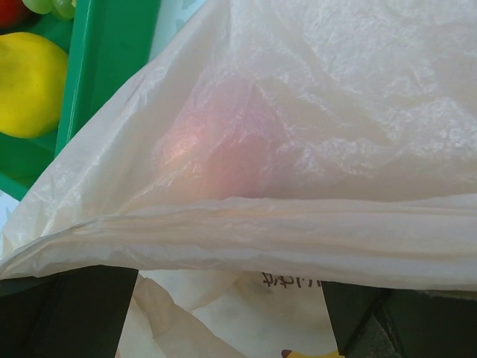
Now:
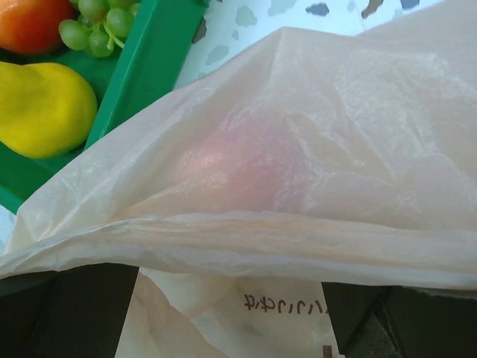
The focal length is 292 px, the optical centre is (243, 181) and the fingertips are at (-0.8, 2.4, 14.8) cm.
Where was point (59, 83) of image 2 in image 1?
[29, 53]
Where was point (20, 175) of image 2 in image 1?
[23, 157]
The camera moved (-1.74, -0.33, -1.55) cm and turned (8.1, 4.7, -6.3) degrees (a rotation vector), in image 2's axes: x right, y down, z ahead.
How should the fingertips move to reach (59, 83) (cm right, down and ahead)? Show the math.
In image 1: (29, 53)
Lens distortion: small
Corrected for the turn = (29, 53) rotated by (-8.1, -4.7, 6.3) degrees = (17, 70)
Shift in x = 17 − 59 = -42 px
Pixels from centre = 17 − 243 = -226 px
Depth = (focal length × move right − pixels from centre × move ahead) ÷ shift = (292 × (-1.74) − (-226) × (-1.55)) ÷ (-42) = (-508.08 − 350.3) ÷ (-42) = -858.38 ÷ (-42) = 20.4 cm
Right of the camera ≈ -13.0 cm
Down from the camera ≈ -7.0 cm
From the fingertips = (right, down, depth) − fingertips = (-13.0, -7.0, 20.4) − (-0.8, 2.4, 14.8) = (-12.2, -9.4, 5.6) cm
Is that point where the fingertips would close? no
